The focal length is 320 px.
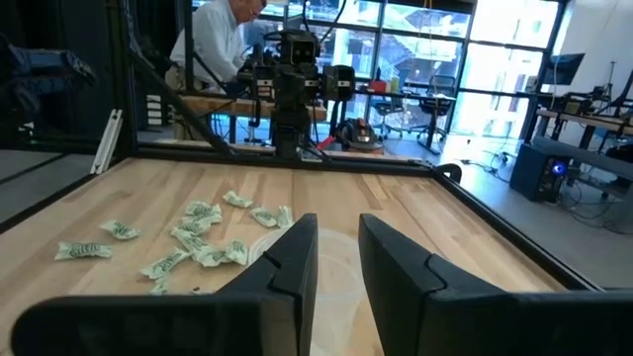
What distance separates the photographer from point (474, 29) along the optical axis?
13.500 feet

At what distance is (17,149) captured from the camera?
698mm

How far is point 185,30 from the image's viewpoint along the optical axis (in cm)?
154.9

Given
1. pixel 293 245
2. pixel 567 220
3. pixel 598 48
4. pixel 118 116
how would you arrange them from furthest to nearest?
pixel 598 48 > pixel 567 220 > pixel 118 116 > pixel 293 245

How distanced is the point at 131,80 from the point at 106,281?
1.548 ft

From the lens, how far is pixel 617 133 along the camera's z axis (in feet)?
9.03

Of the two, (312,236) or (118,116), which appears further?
(118,116)

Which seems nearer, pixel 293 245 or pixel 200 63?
pixel 293 245

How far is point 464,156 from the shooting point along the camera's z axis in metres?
3.98

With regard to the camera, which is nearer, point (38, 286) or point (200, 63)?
point (38, 286)

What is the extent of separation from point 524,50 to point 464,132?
1.26m

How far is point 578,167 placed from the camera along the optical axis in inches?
125.98

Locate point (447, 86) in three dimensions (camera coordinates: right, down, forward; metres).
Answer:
(1.764, -1.195, 4.298)

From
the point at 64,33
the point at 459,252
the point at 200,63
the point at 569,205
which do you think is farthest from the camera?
the point at 569,205

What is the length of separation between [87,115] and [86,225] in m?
2.44

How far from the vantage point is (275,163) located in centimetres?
75.2

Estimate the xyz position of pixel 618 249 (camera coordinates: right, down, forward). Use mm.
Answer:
(2202, 537, 2323)

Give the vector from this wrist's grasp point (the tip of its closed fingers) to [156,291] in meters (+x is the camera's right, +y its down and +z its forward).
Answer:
(-0.170, 0.097, 0.212)

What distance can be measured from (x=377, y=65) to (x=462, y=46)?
1.13 meters

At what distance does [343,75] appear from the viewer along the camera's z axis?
58.3cm

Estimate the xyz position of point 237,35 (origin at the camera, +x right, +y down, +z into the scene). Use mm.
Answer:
(-421, -763, 1744)

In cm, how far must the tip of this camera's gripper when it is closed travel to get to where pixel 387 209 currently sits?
50.4

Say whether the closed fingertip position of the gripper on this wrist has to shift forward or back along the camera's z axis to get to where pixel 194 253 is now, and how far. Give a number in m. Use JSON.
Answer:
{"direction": "forward", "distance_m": 0.289}

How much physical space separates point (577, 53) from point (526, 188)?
1687 millimetres

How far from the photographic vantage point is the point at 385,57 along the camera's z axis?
416.1 cm

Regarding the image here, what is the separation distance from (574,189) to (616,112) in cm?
84.4

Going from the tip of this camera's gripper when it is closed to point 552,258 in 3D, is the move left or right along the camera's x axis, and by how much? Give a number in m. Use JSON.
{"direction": "right", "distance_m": 0.321}
